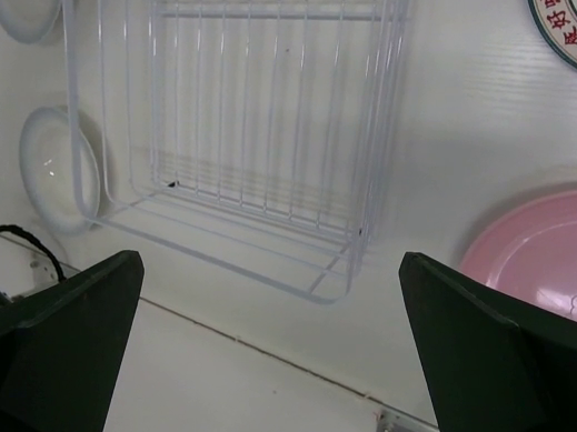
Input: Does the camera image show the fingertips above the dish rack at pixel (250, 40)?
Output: no
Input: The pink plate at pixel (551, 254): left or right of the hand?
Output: right
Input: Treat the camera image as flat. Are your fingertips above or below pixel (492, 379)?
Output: above
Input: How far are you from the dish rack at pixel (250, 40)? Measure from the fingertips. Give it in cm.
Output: 33 cm
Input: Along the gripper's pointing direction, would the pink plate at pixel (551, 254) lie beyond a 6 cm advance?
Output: yes
